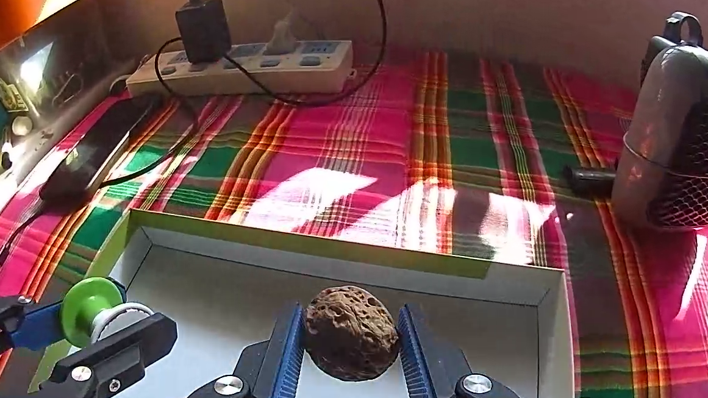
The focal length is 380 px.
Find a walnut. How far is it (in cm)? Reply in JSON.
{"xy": [351, 334], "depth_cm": 10.2}
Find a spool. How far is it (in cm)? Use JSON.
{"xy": [94, 295], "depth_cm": 12.6}
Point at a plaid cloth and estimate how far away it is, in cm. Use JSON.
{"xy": [449, 155], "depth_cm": 26.9}
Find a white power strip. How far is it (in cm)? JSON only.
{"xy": [318, 67], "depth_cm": 32.1}
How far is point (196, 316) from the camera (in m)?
0.189
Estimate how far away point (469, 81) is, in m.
0.344
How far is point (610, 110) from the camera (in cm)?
31.2
